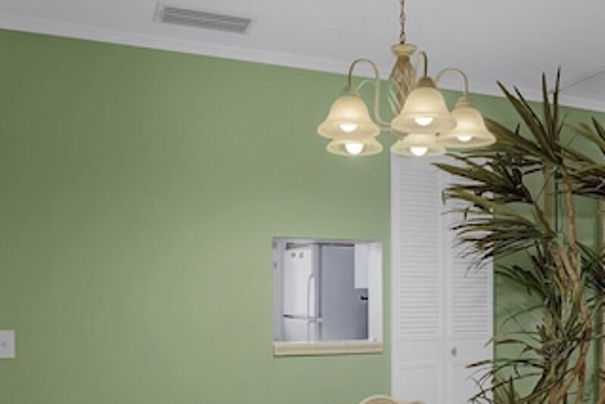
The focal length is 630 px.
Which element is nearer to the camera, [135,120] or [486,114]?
[135,120]

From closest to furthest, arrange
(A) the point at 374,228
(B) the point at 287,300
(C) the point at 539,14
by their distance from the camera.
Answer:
(C) the point at 539,14 < (A) the point at 374,228 < (B) the point at 287,300

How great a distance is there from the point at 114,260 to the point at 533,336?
225 cm

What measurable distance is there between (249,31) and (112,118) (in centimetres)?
73

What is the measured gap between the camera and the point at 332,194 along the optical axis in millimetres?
3223

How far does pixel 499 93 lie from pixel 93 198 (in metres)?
2.25

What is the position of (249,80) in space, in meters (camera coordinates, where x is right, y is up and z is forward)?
(-0.25, 0.57, 3.16)

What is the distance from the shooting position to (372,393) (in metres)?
3.14

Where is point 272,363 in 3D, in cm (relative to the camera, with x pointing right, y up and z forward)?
(-15, -79, 301)

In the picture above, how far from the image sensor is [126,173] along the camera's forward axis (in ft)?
9.65

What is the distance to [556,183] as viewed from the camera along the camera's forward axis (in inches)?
130

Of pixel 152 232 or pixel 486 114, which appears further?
pixel 486 114

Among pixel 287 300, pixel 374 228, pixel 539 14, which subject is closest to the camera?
pixel 539 14

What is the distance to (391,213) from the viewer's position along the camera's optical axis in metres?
3.30

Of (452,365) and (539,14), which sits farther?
(452,365)

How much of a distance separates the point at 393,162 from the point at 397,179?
91 mm

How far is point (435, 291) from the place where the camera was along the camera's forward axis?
331 cm

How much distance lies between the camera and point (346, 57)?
3.26m

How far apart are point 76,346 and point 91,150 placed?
868 millimetres

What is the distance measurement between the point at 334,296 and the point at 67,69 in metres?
2.38

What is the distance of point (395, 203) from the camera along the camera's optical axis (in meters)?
3.32

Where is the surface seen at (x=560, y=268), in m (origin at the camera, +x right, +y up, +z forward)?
(1.30, -0.33, 3.07)

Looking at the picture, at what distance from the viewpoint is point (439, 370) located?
10.7 feet
